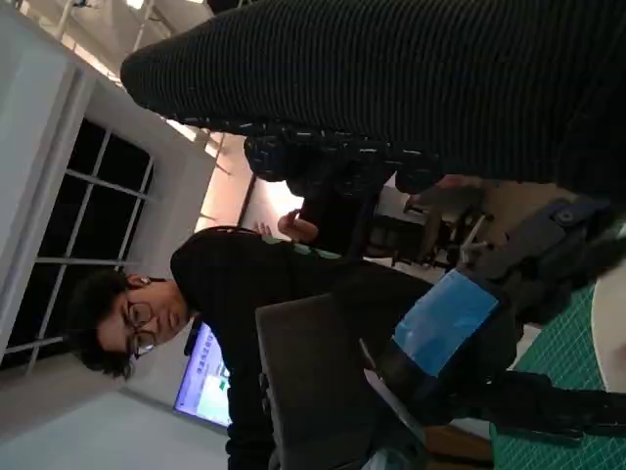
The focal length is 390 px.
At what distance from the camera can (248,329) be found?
0.687 meters

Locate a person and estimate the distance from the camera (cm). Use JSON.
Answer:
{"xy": [245, 284], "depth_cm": 71.3}

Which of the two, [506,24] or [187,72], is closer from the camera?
[506,24]

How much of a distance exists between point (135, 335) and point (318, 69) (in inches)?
31.07

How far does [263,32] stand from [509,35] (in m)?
0.046

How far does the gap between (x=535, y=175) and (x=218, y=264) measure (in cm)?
70.7

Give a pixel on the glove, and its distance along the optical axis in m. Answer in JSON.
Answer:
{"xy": [410, 77], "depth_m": 0.070}

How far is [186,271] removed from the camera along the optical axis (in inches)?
29.84

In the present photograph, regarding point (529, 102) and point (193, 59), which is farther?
point (193, 59)

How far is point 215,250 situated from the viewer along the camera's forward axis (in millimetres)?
753

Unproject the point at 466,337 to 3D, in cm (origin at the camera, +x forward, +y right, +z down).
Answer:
(17.6, 6.9, 4.7)

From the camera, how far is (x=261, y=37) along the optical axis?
0.081m

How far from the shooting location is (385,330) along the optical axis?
0.662m

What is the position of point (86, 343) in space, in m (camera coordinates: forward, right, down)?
(0.746, -0.430, 0.209)

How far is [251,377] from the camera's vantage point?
669 millimetres

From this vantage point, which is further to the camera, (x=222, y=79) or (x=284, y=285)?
(x=284, y=285)

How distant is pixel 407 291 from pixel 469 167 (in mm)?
657

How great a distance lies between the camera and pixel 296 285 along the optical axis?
710 mm

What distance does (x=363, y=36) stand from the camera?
72 millimetres
